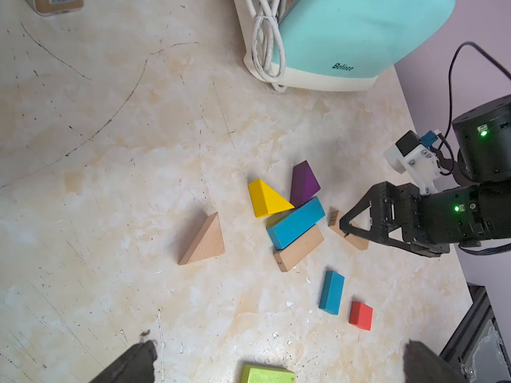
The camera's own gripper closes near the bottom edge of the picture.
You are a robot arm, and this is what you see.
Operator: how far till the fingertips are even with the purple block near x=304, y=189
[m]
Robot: Close to 0.260 m.
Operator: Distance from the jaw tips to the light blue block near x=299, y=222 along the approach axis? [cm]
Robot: About 23.9 cm.
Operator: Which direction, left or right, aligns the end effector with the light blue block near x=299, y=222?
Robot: Should be right.
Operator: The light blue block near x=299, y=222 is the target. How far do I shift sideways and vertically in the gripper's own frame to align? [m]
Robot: It's 0.034 m to the right and 0.083 m down in the gripper's frame.
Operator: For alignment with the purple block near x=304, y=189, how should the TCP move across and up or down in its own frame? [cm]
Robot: The alignment correction needed for the purple block near x=304, y=189 in the gripper's frame is 4.1 cm to the right and 4.9 cm down.
